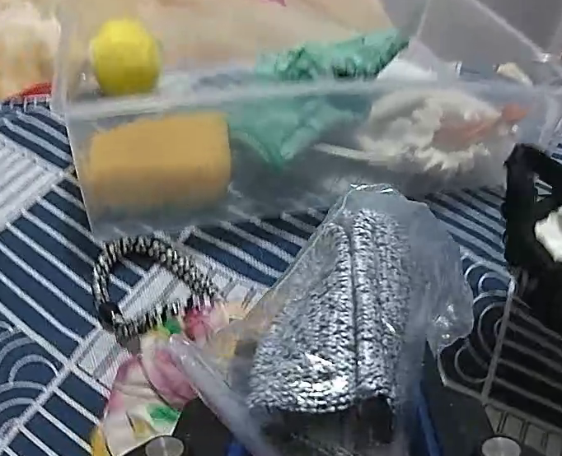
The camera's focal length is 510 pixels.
the pastel floral cloth at pixel (145, 396) further than 30 centimetres from cam
[a] No
[b] Yes
a

I'm trying to figure out if the yellow ball at pixel (125, 56) or the yellow sponge at pixel (158, 165) is closer to the camera. Which?
[a] the yellow sponge
[b] the yellow ball
a

How far does the spot at (16, 49) lie from the point of view of this shot?
[a] 51.7 centimetres
[b] 97.1 centimetres
a

How far away does the spot at (360, 318) sit from the point where this was shot?
[a] 45.3 centimetres
[b] 10.0 centimetres
[c] 4.7 centimetres
[d] 21.3 centimetres
b

Tell me the distance between the camera and the spot at (85, 401).
[a] 10.3 centimetres
[b] 16.7 centimetres
b

What distance is the spot at (441, 0) from the camera at?
[a] 243.9 centimetres
[b] 124.8 centimetres
[c] 63.8 centimetres
[d] 32.7 centimetres
d

Tell me the distance from the viewpoint to the spot at (261, 284).
[a] 2.0 centimetres
[b] 4.5 centimetres
[c] 9.8 centimetres
[d] 21.3 centimetres
d

